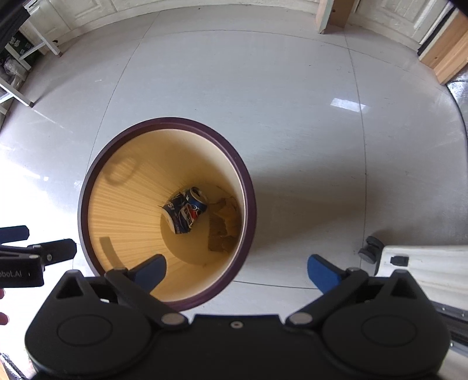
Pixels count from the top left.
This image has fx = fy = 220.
Does the crushed can fit in 40 mm of space side to side? -> nope
What distance is the crushed can from the camera at? Report lengths in millimetres. -> 466
Where along the depth axis is the bin, counting from the camera? Report lengths in millimetres. -> 255
